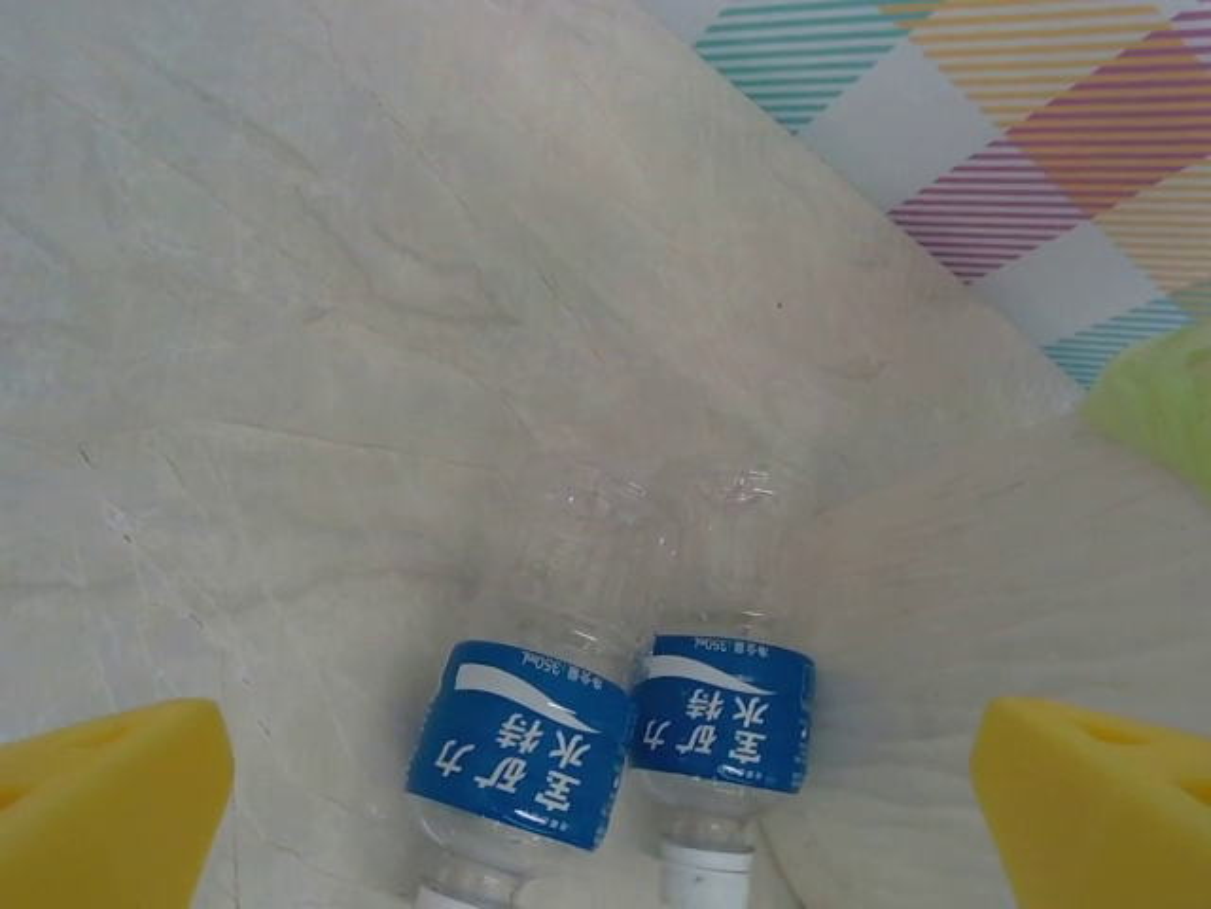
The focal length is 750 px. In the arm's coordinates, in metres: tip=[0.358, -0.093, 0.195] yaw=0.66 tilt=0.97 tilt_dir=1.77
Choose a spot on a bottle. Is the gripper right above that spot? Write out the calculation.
Bottle: at (725, 692)
Going straight down, the gripper lands at: (297, 748)
Error right in the image ≈ 0.122 m
Error up in the image ≈ 0.017 m
Image right, in the arm's axes = (cos(yaw), sin(yaw)) = (cos(0.66), sin(0.66)) = (0.790, 0.613)
Image up, in the arm's axes = (-sin(yaw), cos(yaw)) = (-0.613, 0.790)
Move = error right · image right + error up · image up = 0.122 · (0.790, 0.613) + 0.017 · (-0.613, 0.790) = (0.086, 0.088) m
Target = tip + move = (0.358, -0.093) + (0.086, 0.088) = (0.444, -0.005) m
Length of the move = √(0.086² + 0.088²) = 0.123 m
Lined up (within 0.02 m)? 0.123 ≥ 0.02, so no
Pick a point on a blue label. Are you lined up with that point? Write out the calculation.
Blue label: at (526, 730)
Going straight down, the gripper lands at: (297, 748)
Error right in the image ≈ 0.049 m
Error up in the image ≈ 0.004 m
Image right, in the arm's axes = (cos(yaw), sin(yaw)) = (cos(0.66), sin(0.66)) = (0.790, 0.613)
Image up, in the arm's axes = (-sin(yaw), cos(yaw)) = (-0.613, 0.790)
Move = error right · image right + error up · image up = 0.049 · (0.790, 0.613) + 0.004 · (-0.613, 0.790) = (0.036, 0.033) m
Target = tip + move = (0.358, -0.093) + (0.036, 0.033) = (0.394, -0.060) m
Length of the move = √(0.036² + 0.033²) = 0.049 m
Lined up (within 0.02 m)? 0.049 ≥ 0.02, so no
